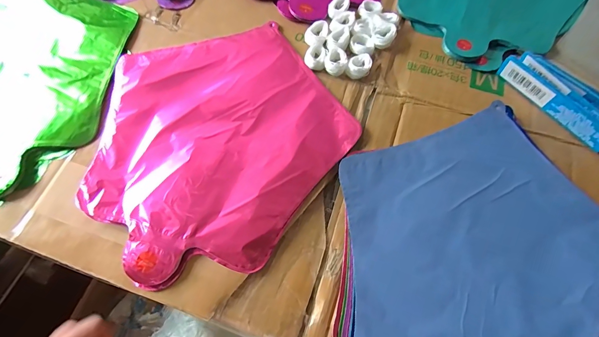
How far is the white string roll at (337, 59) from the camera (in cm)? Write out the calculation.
Endpoints: (335, 46), (335, 76)
Actual size ≈ 3.0 cm
Size in the image = 76 - 46 = 30 px
Focal length ≈ 310 px
Depth = focal length × actual size / size in the image = 310 × 3.0 / 30 = 31.0 cm
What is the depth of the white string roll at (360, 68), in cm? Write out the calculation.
Endpoints: (346, 66), (371, 66)
Actual size ≈ 2.6 cm
Size in the image = 371 - 346 = 25 px
Depth = focal length × actual size / size in the image = 310 × 2.6 / 25 = 32.2 cm
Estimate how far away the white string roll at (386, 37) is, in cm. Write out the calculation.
Endpoints: (384, 22), (384, 48)
Actual size ≈ 2.7 cm
Size in the image = 48 - 22 = 26 px
Depth = focal length × actual size / size in the image = 310 × 2.7 / 26 = 32.2 cm
